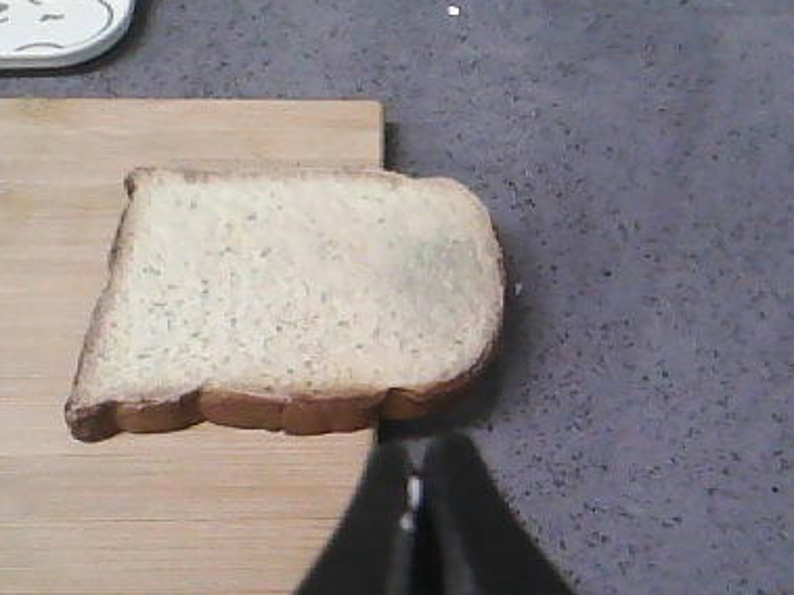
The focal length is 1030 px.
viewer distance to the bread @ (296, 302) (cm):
34.6
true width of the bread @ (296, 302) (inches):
5.3
